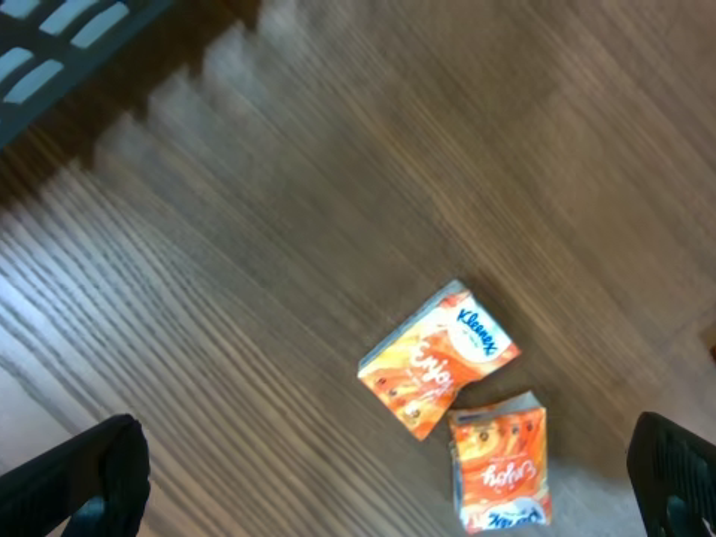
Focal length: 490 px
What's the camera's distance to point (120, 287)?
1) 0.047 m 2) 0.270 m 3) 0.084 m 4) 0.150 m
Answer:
2
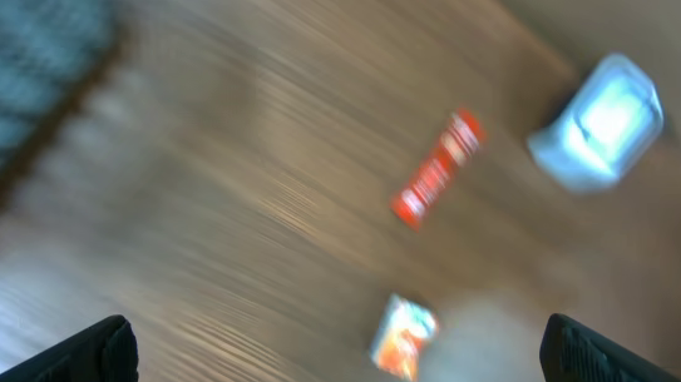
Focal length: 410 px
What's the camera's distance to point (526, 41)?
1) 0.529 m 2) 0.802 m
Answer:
1
